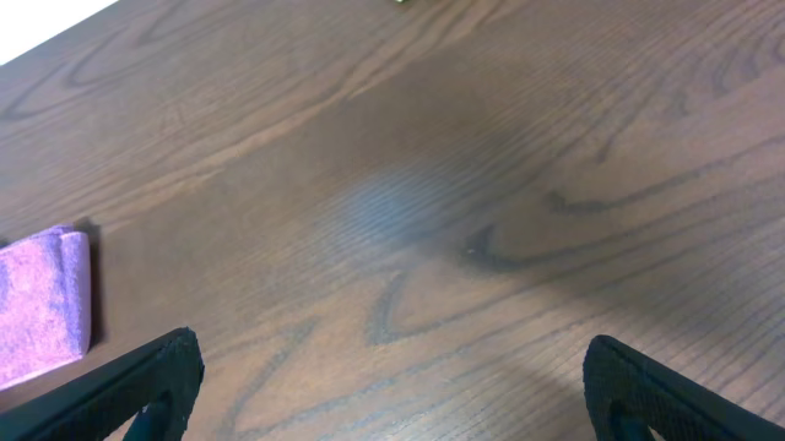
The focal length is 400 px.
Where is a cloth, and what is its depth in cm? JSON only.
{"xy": [44, 261], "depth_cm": 35.1}
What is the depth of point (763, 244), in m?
0.267
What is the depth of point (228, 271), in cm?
34.8
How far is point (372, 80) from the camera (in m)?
0.391
